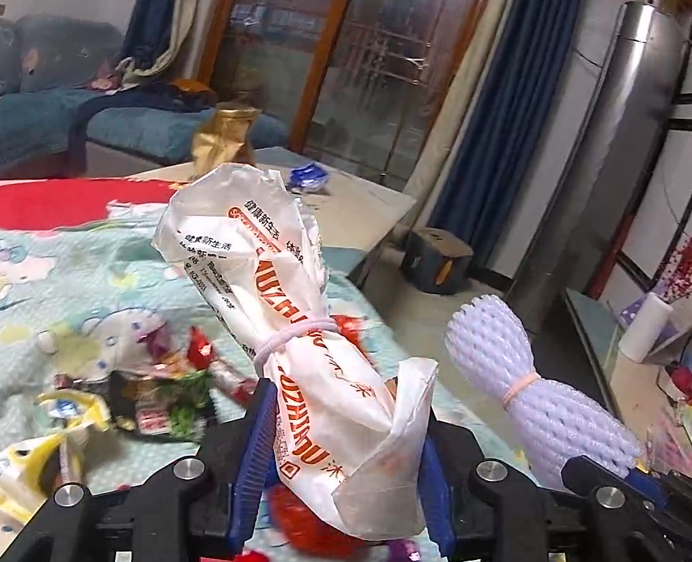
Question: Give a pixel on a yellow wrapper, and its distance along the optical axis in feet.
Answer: (18, 467), 0.5 ft

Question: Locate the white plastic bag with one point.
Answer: (304, 361)

